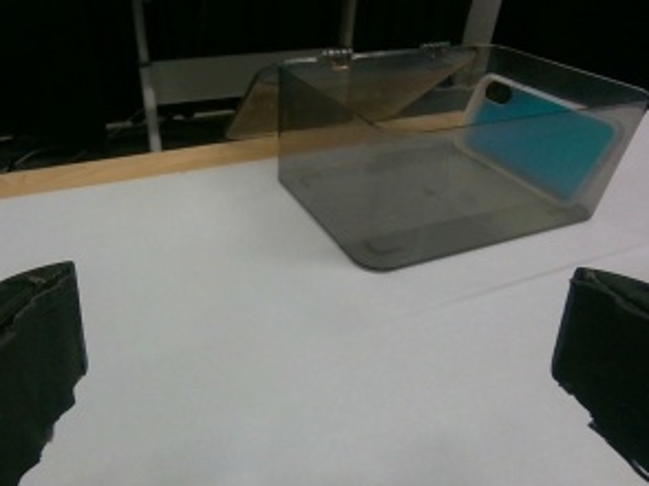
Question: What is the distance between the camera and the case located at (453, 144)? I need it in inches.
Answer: 11.1 in

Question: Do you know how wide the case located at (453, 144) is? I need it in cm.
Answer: 25.9 cm

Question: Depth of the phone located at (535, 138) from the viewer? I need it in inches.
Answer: 12.0 in

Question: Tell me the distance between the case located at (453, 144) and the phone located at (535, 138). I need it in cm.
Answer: 6.7 cm

